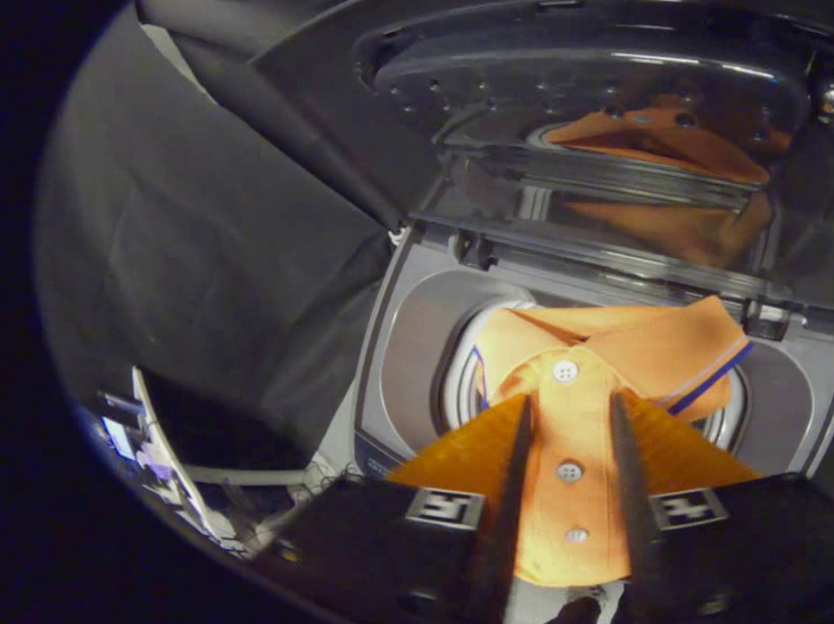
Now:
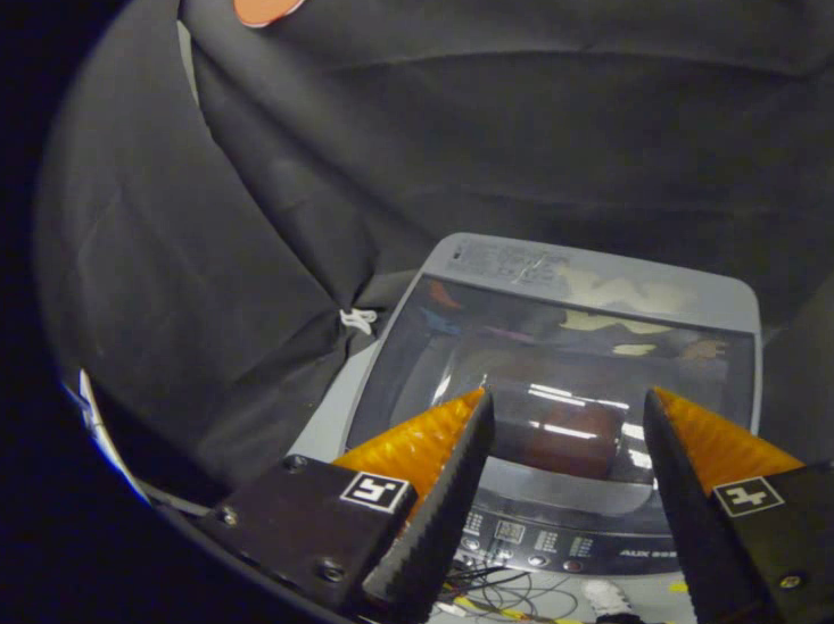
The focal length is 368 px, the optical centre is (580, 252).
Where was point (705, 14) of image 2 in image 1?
out of view
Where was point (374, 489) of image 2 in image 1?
on the gripper
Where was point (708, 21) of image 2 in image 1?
out of view
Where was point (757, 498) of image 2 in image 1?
on the gripper
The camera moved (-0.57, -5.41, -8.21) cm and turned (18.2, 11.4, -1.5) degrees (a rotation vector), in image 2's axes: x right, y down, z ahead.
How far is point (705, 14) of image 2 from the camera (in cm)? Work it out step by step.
In image 1: out of view, so can't triangulate
Depth: about 29.2 cm
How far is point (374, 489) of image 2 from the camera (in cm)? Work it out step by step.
In image 1: it moves with the camera, so can't triangulate
Depth: about 6.2 cm
